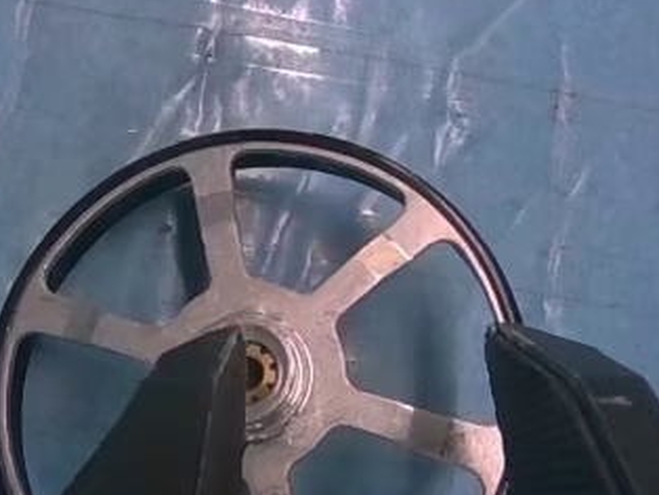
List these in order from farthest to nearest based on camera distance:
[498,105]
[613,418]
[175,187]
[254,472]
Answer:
[498,105]
[175,187]
[254,472]
[613,418]

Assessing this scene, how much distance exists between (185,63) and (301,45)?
2.3 cm

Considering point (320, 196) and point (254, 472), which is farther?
point (320, 196)

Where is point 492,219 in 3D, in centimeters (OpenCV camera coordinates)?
(3.1, -0.5, 16.1)

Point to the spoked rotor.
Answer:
(257, 395)

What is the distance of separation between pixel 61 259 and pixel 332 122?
57 mm

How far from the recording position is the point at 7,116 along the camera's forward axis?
0.478 feet

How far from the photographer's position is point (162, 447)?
7.3cm

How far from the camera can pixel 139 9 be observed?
0.156 metres

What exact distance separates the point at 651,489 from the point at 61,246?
9.4 centimetres

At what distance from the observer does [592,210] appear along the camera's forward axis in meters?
0.170

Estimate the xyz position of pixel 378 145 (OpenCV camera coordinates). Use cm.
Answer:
(0.9, -1.9, 15.8)

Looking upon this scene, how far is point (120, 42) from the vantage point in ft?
0.503

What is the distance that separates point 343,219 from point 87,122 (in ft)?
0.163

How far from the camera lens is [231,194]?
14.2 cm

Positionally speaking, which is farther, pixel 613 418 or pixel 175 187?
pixel 175 187

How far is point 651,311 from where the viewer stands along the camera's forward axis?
0.169 m

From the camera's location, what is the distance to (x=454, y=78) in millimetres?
169
